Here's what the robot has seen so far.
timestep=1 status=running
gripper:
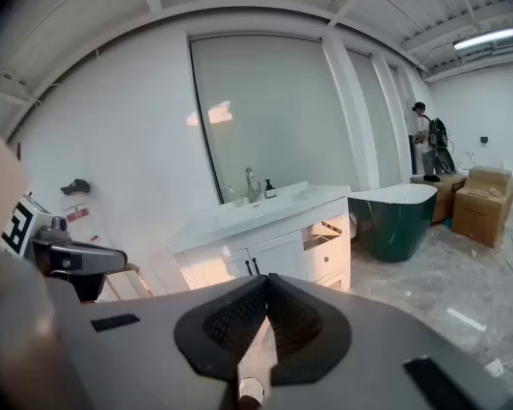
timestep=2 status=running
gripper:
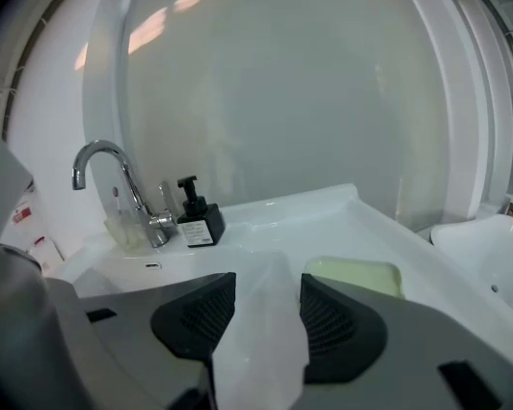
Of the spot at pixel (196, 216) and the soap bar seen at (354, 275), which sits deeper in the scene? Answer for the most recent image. spot at pixel (196, 216)
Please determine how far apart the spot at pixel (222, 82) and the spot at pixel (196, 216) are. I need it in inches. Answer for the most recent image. 16.2
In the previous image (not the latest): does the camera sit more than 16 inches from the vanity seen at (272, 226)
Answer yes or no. yes
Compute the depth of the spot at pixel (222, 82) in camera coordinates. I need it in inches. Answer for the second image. 14.6
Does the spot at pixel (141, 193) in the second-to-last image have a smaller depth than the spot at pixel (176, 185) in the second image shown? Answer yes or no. no
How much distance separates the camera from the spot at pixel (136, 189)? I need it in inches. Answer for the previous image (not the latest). 37.3
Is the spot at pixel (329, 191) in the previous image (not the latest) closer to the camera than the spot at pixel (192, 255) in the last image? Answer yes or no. no
